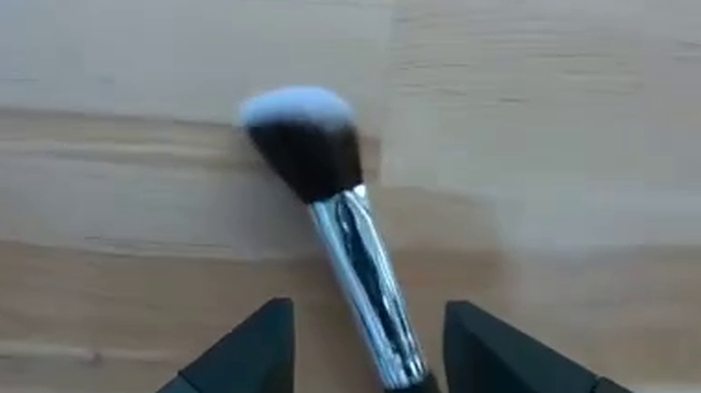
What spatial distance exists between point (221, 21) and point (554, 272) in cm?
9.9

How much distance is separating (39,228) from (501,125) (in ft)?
0.363

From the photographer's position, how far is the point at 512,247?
0.478 feet

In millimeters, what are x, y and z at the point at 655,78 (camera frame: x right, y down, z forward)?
(73, -28, 147)

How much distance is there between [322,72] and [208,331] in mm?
66

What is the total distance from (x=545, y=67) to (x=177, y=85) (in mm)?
86

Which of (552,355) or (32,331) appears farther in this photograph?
(32,331)

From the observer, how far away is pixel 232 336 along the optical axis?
8.5cm

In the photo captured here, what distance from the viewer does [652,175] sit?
148mm

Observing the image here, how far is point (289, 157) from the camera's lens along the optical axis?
12.8 cm

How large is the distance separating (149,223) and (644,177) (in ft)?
0.391

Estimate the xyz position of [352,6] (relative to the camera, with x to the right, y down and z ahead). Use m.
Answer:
(0.000, -0.043, 0.139)

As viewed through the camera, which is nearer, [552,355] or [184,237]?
[552,355]

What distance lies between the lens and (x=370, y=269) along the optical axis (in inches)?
5.22

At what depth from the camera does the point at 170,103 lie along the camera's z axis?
136 mm

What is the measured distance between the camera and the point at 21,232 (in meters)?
0.134

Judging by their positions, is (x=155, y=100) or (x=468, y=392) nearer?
(x=468, y=392)

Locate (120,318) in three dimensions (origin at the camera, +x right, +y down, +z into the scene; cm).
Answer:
(-5.4, 2.9, 13.7)

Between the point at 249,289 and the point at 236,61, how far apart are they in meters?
0.053

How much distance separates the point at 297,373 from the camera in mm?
142

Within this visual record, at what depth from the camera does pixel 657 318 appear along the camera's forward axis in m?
0.150
